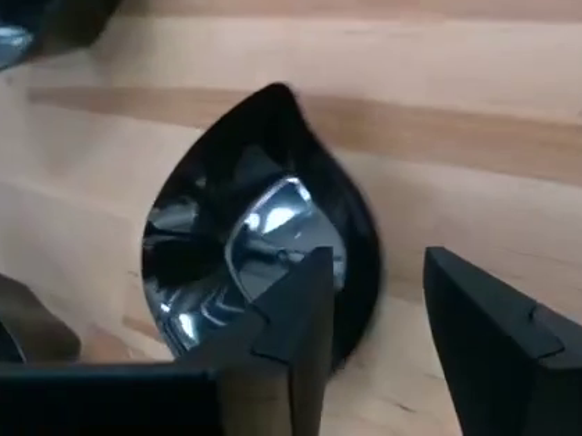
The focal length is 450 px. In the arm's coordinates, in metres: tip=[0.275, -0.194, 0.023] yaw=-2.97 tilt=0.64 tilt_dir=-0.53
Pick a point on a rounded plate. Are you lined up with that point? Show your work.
Rounded plate: pixel (257, 270)
Where the gripper would land, going straight down: (428, 252)
Gap right in the image ≈ -0.050 m
Gap up in the image ≈ -0.007 m
Image right, in the arm's axes = (cos(yaw), sin(yaw)) = (cos(-2.97), sin(-2.97)) = (-0.985, -0.171)
Image up, in the arm's axes = (-sin(yaw), cos(yaw)) = (0.171, -0.985)
Move = gap right × image right + gap up × image up = -0.050 × (-0.985, -0.171) + (-0.007) × (0.171, -0.985) = (0.048, 0.015) m
New position = tip + move = (0.275, -0.194) + (0.048, 0.015) = (0.323, -0.179) m
Length of the move = √(0.048² + 0.015²) = 0.050 m
Lined up (within 0.02 m)? 0.050 ≥ 0.02, so no
